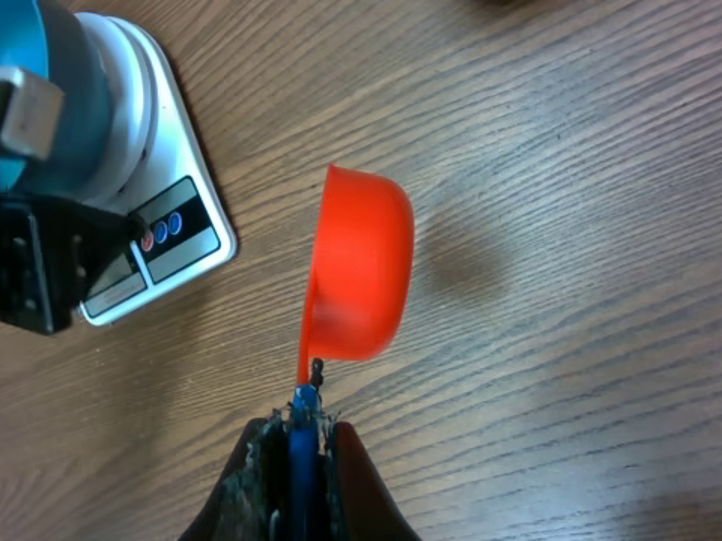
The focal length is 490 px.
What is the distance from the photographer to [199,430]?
0.35 metres

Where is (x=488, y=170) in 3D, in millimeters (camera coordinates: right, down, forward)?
(69, -55, 277)

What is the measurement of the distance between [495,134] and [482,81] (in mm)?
31

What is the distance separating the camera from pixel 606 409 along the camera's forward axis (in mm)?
259

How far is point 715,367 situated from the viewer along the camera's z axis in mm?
243

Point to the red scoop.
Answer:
(357, 286)

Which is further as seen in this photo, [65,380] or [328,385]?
[65,380]

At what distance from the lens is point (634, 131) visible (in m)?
0.25

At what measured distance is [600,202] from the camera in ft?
0.85

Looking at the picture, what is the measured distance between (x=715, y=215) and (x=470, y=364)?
136 millimetres

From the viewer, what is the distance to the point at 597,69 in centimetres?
25.7

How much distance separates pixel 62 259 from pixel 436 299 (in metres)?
0.20

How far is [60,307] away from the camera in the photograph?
23.2 centimetres

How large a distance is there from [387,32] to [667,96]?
0.15 metres

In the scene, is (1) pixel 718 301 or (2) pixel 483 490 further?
(2) pixel 483 490

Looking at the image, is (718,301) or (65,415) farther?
(65,415)

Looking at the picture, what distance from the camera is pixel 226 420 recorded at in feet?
1.12

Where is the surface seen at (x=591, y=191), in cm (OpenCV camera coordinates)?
(11.7, -4.0, 25.9)
